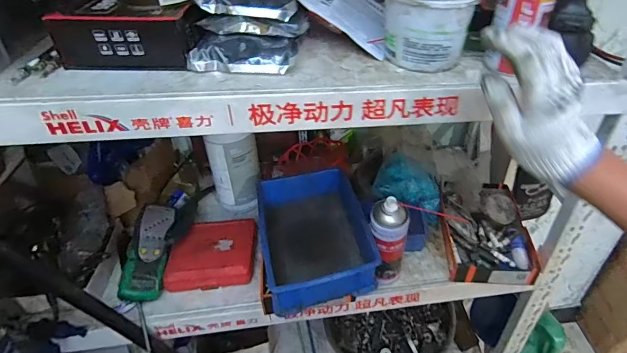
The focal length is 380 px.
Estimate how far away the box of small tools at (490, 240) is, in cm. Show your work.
Edges: (490, 184), (490, 284)
True size ≈ 20.5 cm
Size in the image = 284 - 184 = 100 px
Depth = focal length · true size / size in the image = 380 · 20.5 / 100 = 77.9 cm
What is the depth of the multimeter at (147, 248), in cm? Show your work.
Edges: (156, 204), (136, 303)
True size ≈ 17.9 cm
Size in the image = √((156 - 136)² + (303 - 204)²) = 101 px
Depth = focal length · true size / size in the image = 380 · 17.9 / 101 = 67.3 cm
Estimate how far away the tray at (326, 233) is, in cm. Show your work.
Edges: (295, 175), (327, 302)
True size ≈ 23.6 cm
Size in the image = √((327 - 295)² + (302 - 175)²) = 131 px
Depth = focal length · true size / size in the image = 380 · 23.6 / 131 = 68.5 cm
